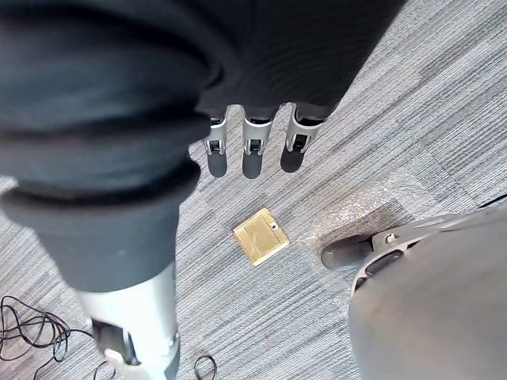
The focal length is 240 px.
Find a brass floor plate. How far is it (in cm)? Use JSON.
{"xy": [260, 237], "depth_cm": 61.6}
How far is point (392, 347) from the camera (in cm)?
12.4
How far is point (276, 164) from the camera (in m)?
0.619
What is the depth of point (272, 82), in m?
0.064
